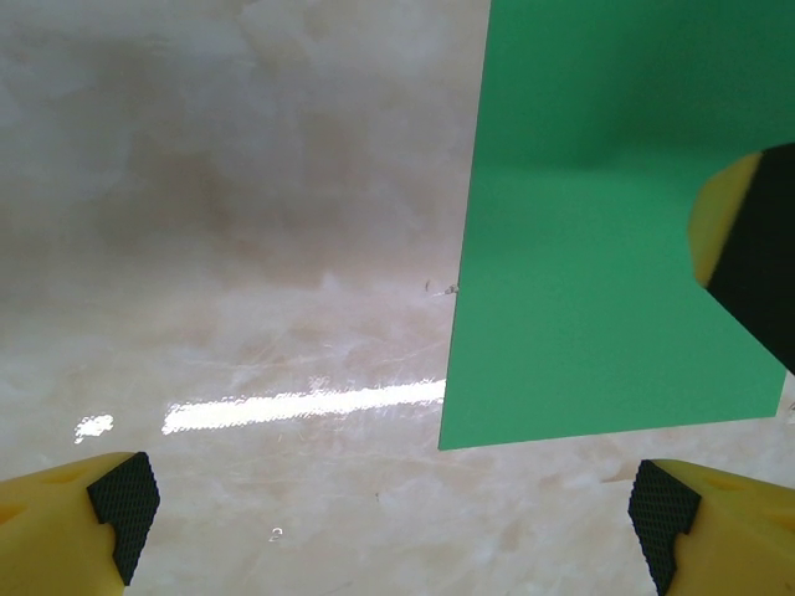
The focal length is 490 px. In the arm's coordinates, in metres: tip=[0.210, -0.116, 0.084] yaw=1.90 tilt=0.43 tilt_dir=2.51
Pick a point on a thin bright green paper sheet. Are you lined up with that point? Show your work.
Thin bright green paper sheet: pixel (616, 102)
Spot straight below the gripper: (313, 361)
Offset right in the image ≈ 0.113 m
Offset up in the image ≈ 0.088 m
Image right, in the arm's axes = (cos(yaw), sin(yaw)) = (cos(1.90), sin(1.90)) = (-0.323, 0.946)
Image up, in the arm's axes = (-sin(yaw), cos(yaw)) = (-0.946, -0.323)
Move = offset right × image right + offset up × image up = 0.113 × (-0.323, 0.946) + 0.088 × (-0.946, -0.323) = (-0.120, 0.078) m
New position = tip + move = (0.210, -0.116) + (-0.120, 0.078) = (0.090, -0.038) m
Distance to move = √((-0.120)² + 0.078²) = 0.143 m
Lined up (within 0.02 m)? 0.143 ≥ 0.02, so no
